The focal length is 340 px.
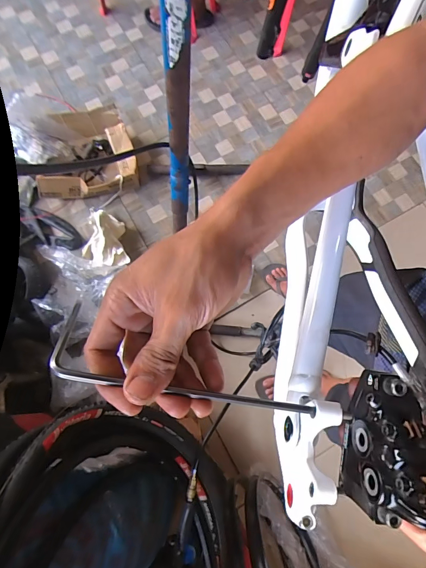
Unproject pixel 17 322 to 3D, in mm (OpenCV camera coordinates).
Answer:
(-636, 124, 1088)

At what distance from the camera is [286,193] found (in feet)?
0.779

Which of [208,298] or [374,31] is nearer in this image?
[208,298]

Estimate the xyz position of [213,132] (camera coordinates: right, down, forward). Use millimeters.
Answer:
(1, -656, 1453)

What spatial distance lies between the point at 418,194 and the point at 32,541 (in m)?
1.584

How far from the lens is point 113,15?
157.9cm

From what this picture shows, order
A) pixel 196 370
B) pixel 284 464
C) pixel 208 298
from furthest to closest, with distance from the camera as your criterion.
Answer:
pixel 284 464 > pixel 196 370 > pixel 208 298

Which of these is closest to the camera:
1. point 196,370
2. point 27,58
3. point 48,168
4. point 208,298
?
point 208,298

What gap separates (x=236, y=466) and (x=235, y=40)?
1838mm

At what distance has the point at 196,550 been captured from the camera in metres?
0.846

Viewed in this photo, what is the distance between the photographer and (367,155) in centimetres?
26.0

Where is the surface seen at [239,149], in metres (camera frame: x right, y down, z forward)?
(0.114, -0.584, 1.455)

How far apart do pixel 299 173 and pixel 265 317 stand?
1085 mm

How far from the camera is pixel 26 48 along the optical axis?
153.8 centimetres

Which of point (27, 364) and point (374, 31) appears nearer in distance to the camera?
point (374, 31)

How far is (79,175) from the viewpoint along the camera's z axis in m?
1.372

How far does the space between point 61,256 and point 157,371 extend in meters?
1.152

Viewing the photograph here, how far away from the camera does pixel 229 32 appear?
1621 mm

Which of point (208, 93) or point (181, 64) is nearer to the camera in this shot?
point (181, 64)

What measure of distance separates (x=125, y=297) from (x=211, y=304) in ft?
0.184

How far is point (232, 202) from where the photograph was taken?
22.3cm

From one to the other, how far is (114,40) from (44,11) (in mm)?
368

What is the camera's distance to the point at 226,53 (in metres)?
1.572
